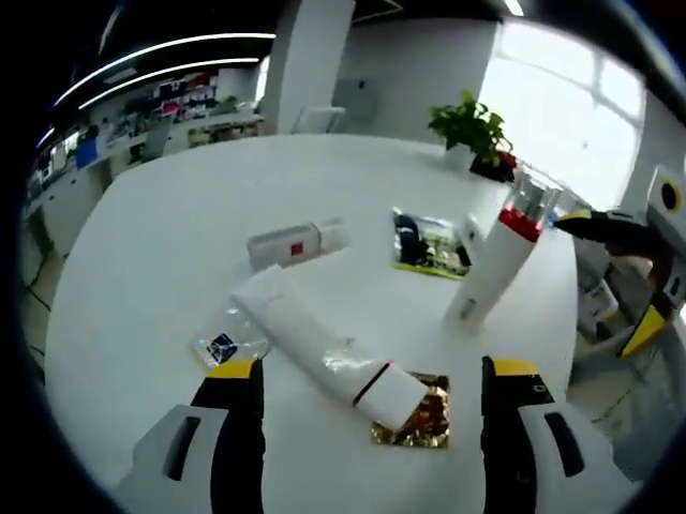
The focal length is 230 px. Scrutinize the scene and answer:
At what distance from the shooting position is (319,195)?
393 mm

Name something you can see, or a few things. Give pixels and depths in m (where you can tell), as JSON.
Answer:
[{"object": "white tube", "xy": [322, 347], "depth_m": 0.149}, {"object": "white desk", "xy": [150, 246]}, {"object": "gold foil sachet", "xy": [420, 423], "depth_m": 0.135}, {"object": "small boxed product", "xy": [295, 244], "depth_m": 0.240}]

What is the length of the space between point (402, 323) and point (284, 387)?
121 millimetres

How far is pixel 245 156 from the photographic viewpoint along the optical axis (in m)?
0.540

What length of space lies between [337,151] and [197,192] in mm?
482

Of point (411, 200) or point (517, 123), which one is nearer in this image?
point (411, 200)

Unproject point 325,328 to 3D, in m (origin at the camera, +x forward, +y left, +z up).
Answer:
(0.163, 0.030, -0.048)

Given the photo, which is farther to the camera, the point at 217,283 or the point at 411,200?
the point at 411,200

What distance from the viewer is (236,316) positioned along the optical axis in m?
0.177

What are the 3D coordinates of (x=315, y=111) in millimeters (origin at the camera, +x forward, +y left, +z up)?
(923, 247, 752)

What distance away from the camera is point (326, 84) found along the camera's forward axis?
2.009 m

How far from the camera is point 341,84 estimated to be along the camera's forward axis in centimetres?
250.4

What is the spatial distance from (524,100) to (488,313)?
94.22 inches

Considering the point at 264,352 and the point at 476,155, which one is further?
the point at 476,155

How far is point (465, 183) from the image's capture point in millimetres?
717

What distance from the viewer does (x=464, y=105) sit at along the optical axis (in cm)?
74.1

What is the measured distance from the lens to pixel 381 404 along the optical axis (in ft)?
0.401

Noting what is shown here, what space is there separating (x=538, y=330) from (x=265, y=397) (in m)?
0.318
